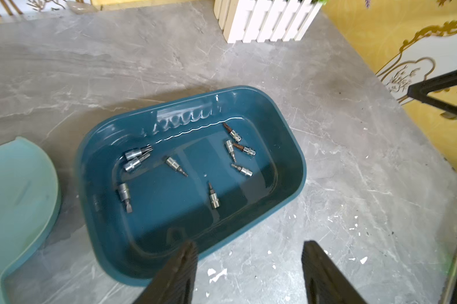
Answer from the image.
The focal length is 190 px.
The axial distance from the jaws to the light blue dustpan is 117 mm.
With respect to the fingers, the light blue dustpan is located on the left.
